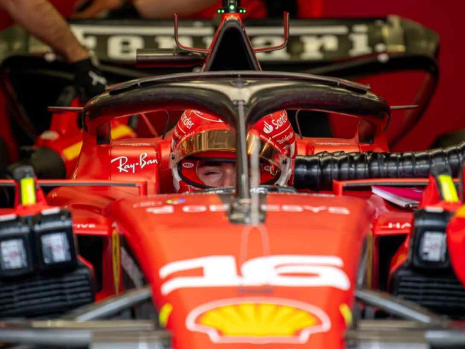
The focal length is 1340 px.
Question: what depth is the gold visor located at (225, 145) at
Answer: Roughly 270.9 centimetres from the viewpoint.

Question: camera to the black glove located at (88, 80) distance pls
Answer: Roughly 364.4 centimetres from the viewpoint.

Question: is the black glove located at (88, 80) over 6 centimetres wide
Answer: Yes

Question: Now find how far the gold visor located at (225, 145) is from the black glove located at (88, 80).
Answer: approx 103.5 centimetres

